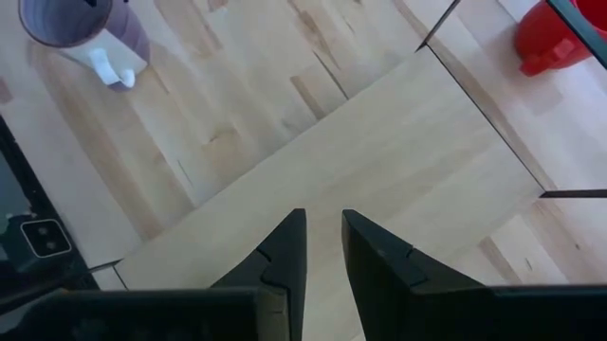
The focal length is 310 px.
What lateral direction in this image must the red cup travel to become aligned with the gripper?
left
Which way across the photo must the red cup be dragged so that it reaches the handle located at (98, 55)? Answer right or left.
left
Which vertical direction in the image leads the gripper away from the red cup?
down
